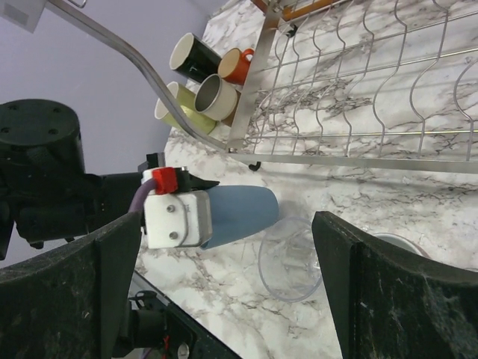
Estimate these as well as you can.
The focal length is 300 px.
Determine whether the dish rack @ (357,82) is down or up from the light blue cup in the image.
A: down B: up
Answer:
B: up
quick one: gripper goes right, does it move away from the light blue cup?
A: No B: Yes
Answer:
A: No
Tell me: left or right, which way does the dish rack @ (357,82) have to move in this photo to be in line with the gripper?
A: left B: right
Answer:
A: left
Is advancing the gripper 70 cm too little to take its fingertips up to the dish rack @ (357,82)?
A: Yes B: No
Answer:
B: No
